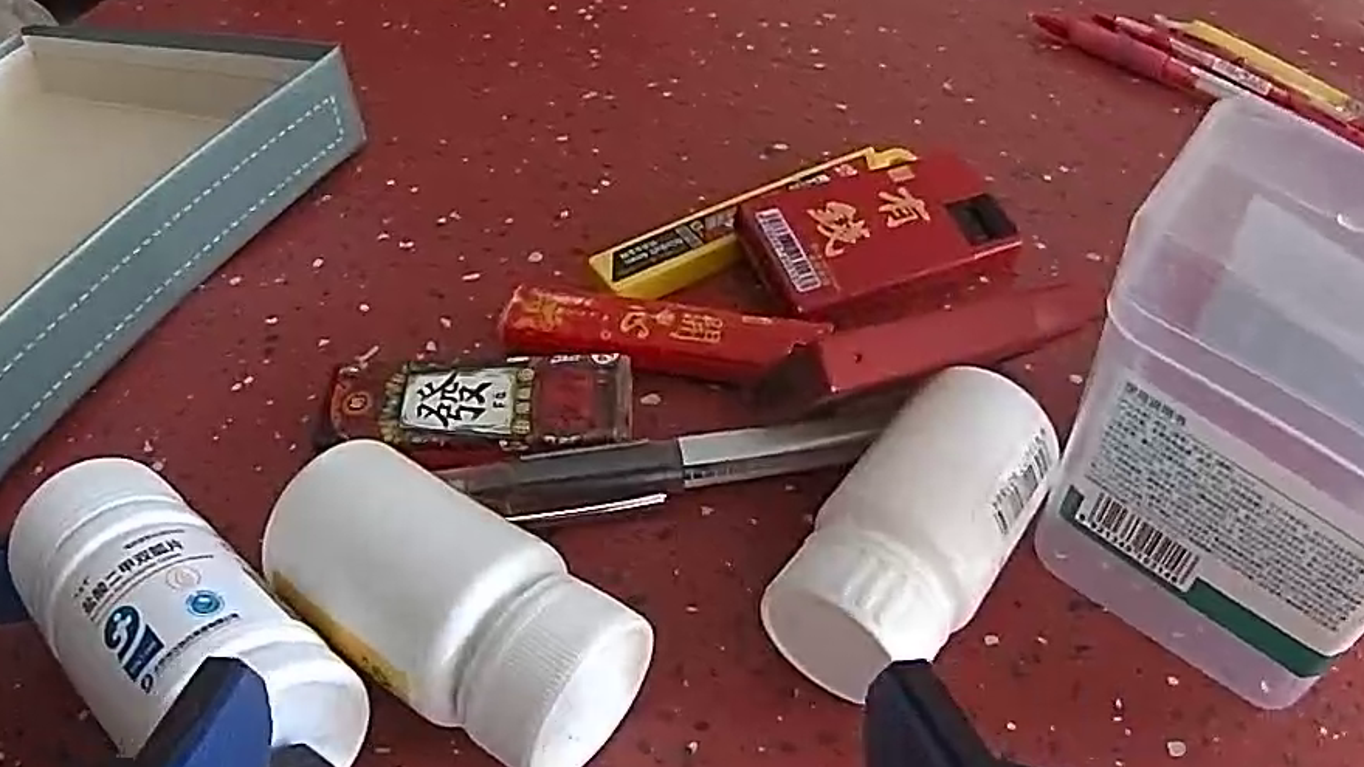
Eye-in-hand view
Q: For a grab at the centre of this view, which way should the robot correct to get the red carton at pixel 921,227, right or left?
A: right
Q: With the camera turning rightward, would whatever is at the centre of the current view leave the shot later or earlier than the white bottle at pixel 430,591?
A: later
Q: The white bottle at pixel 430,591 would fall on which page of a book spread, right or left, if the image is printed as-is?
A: left
